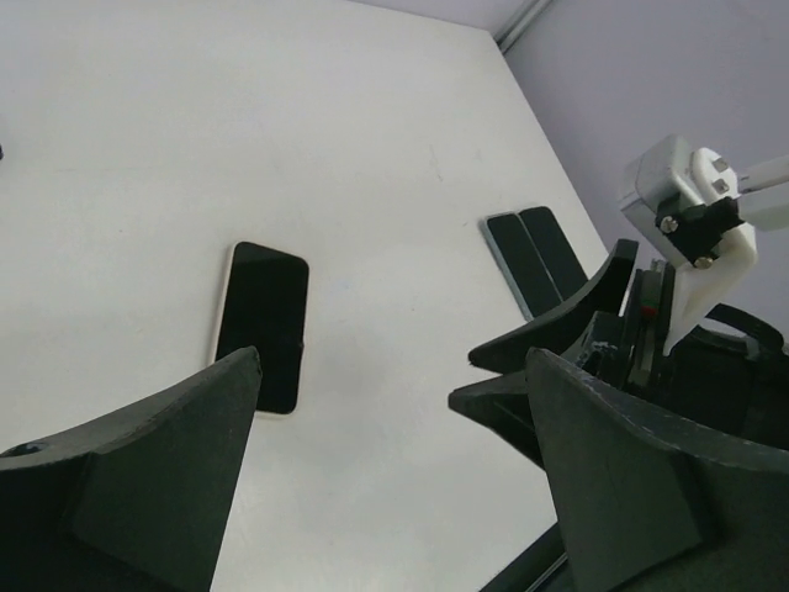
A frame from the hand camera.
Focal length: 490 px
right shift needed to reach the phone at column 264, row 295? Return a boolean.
false

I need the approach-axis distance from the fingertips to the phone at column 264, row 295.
It's 0.189 m.

